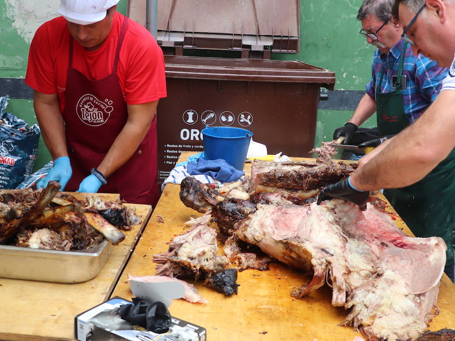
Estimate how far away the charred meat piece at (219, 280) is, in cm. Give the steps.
Endpoints: (205, 284), (239, 285)
True size ≈ 12.9 cm
Size in pixels = √((239 − 205)² + (285 − 284)²) = 34 px
Focal length ≈ 510 px
Depth = focal length × true size ÷ size in pixels = 510 × 12.9 ÷ 34 = 193.5 cm
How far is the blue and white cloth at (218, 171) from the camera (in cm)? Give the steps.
Endpoints: (188, 163), (241, 176)
True size ≈ 34.3 cm
Size in pixels = √((241 − 188)² + (176 − 163)²) = 55 px
Depth = focal length × true size ÷ size in pixels = 510 × 34.3 ÷ 55 = 318.1 cm
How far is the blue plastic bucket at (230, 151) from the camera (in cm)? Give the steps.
Endpoints: (201, 134), (252, 134)
True size ≈ 32.5 cm
Size in pixels = 252 − 201 = 51 px
Depth = focal length × true size ÷ size in pixels = 510 × 32.5 ÷ 51 = 325.0 cm
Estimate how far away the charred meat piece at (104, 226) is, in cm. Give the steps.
Endpoints: (84, 212), (122, 241)
True size ≈ 19.5 cm
Size in pixels = √((122 − 84)² + (241 − 212)²) = 48 px
Depth = focal length × true size ÷ size in pixels = 510 × 19.5 ÷ 48 = 207.2 cm
